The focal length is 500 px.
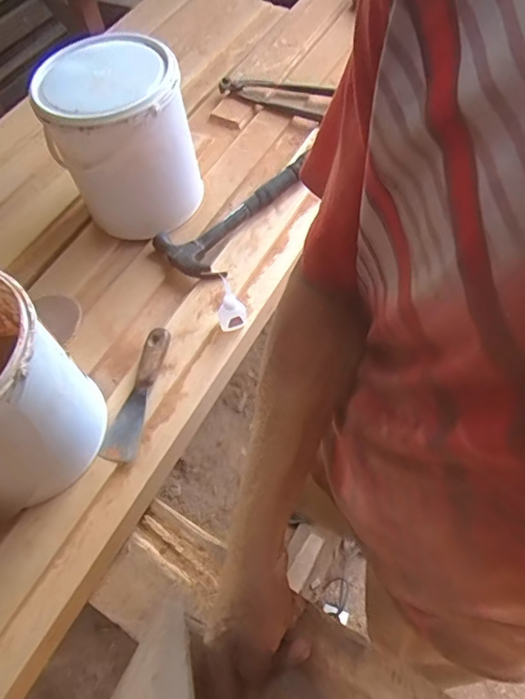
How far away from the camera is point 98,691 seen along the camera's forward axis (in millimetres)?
1093

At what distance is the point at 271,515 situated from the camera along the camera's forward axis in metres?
0.413

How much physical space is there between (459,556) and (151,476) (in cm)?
33.3

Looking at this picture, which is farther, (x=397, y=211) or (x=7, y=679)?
(x=7, y=679)

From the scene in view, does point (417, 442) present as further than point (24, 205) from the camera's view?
No

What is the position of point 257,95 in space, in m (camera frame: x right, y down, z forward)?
(-0.009, -0.455, 0.894)

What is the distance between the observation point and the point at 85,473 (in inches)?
21.75

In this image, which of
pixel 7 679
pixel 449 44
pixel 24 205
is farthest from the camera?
pixel 24 205

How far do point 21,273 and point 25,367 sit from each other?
36.9 cm

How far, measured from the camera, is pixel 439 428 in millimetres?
311

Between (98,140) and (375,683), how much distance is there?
2.121 ft

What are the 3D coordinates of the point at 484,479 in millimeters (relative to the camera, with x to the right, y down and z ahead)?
(132, 77, 294)

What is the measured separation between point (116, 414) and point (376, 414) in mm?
318

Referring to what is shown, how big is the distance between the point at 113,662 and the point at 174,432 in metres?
0.861

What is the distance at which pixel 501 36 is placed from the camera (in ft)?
0.622

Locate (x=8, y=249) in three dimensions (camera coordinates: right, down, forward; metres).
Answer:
(-0.407, -0.160, 0.796)

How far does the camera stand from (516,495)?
0.903 ft

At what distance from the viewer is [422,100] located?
0.228 m

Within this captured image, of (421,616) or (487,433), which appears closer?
(487,433)

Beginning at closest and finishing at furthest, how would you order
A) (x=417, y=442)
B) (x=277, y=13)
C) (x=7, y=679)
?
(x=417, y=442), (x=7, y=679), (x=277, y=13)

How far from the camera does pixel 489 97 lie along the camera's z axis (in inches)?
7.70

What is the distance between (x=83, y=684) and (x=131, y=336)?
2.960 ft

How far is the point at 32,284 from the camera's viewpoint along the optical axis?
718 millimetres
